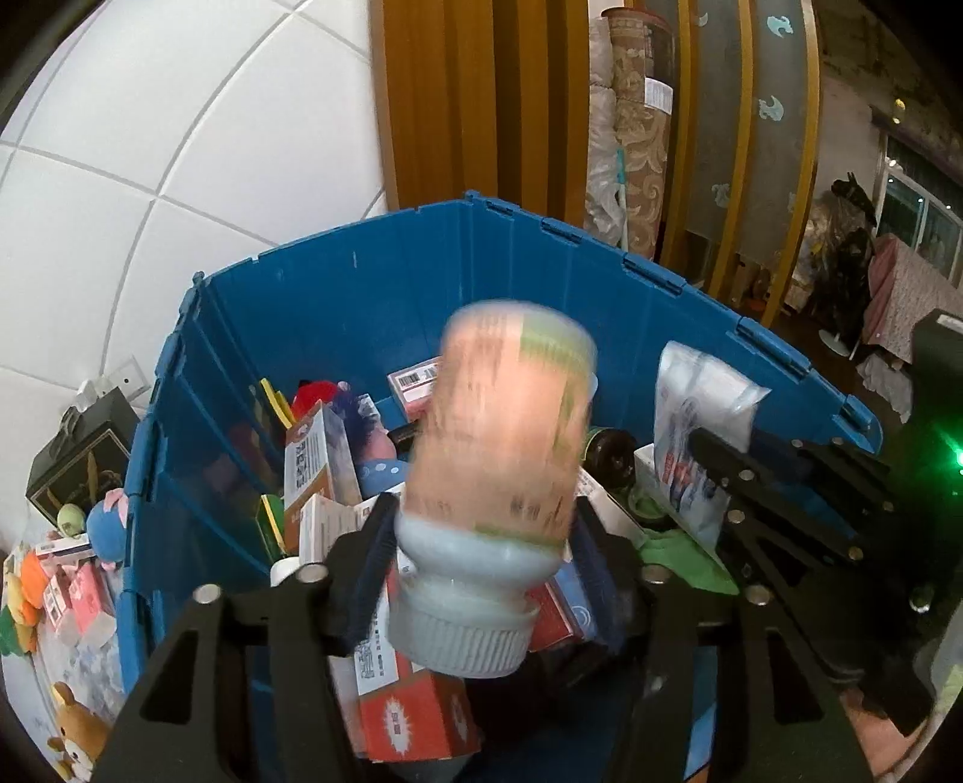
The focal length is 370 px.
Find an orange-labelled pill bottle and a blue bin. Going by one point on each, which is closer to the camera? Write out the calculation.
Orange-labelled pill bottle: pixel (506, 434), depth ≈ 8.7 cm
Blue bin: pixel (337, 302), depth ≈ 47.6 cm
Comparison: 8.7 < 47.6
Closer: orange-labelled pill bottle
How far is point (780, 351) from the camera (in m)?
0.188
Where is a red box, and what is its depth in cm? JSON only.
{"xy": [416, 717], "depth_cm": 10.2}
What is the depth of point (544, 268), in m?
0.382
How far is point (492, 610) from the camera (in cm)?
8.4
